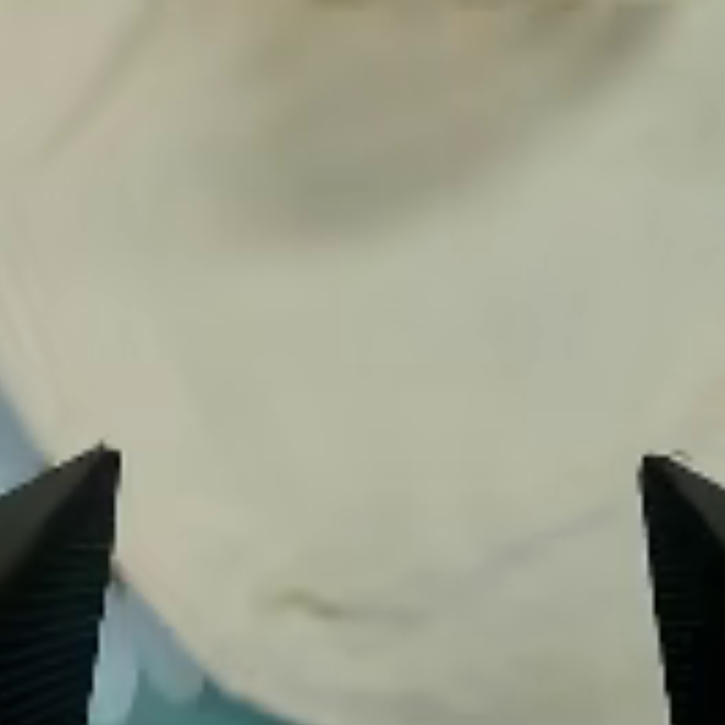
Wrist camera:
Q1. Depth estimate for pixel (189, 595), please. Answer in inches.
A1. 12.8 inches

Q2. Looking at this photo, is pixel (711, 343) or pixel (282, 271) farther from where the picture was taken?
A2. pixel (711, 343)

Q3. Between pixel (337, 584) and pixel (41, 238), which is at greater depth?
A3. pixel (337, 584)

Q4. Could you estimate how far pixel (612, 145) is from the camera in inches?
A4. 13.7 inches

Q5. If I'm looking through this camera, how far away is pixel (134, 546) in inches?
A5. 12.3 inches

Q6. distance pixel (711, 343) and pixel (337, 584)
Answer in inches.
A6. 5.3 inches

